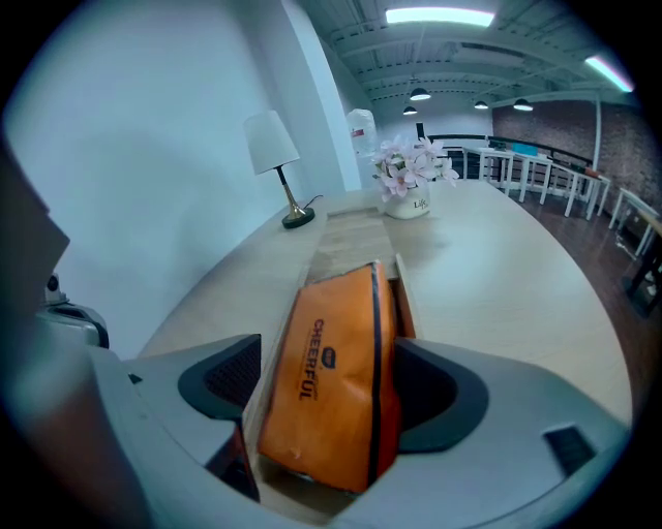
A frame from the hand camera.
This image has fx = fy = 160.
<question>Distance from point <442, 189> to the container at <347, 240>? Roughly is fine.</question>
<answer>20 in</answer>
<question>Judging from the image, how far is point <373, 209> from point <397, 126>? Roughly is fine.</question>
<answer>210 in</answer>
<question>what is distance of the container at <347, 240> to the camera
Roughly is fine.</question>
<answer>9 in</answer>
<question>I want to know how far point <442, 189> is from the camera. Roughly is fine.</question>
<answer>19 in</answer>
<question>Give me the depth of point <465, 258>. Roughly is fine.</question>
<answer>9 in</answer>
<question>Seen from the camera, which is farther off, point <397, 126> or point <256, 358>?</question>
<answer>Point <397, 126></answer>
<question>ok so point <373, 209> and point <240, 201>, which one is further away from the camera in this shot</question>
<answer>Point <240, 201></answer>
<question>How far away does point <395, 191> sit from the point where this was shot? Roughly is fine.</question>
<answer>12 in</answer>
